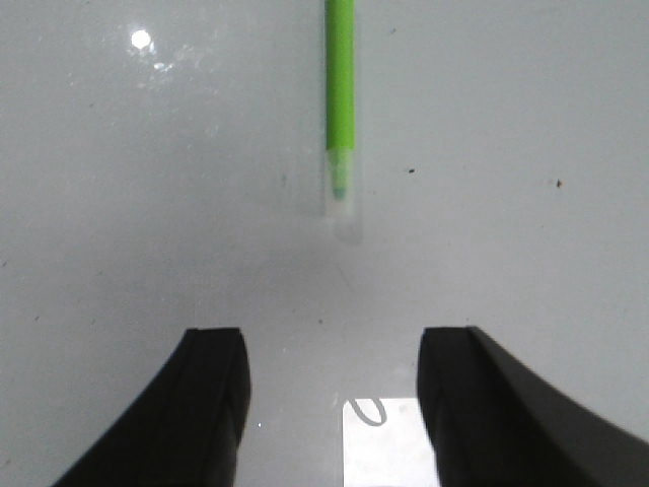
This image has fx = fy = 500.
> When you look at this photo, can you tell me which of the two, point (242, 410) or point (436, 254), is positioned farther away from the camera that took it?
Point (436, 254) is the more distant one.
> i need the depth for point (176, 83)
27.9 cm from the camera.
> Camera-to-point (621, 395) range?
I'd estimate 26.2 cm.
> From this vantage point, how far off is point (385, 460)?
Somewhere near 25.2 cm.
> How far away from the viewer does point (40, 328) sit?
Roughly 25.6 cm from the viewpoint.
